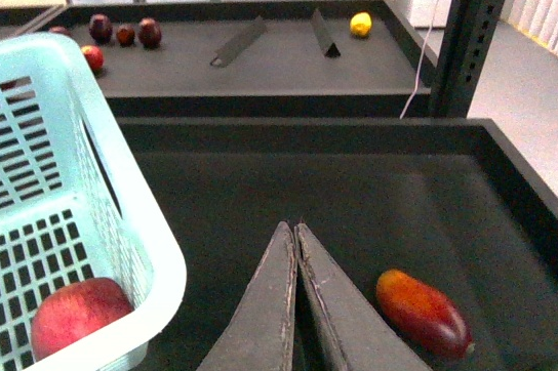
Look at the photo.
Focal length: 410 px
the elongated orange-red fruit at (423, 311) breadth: 6.8 centimetres
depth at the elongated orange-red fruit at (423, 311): 47.1 centimetres
